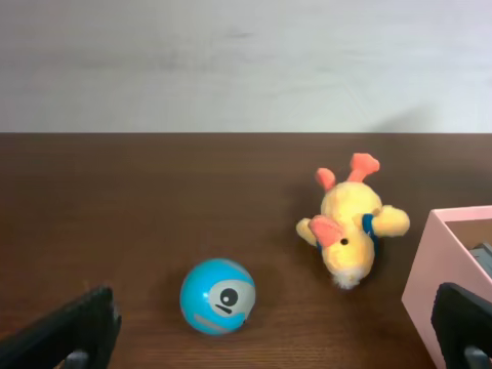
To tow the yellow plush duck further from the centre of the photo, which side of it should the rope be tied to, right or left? Right.
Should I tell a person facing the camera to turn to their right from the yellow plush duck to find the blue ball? Yes.
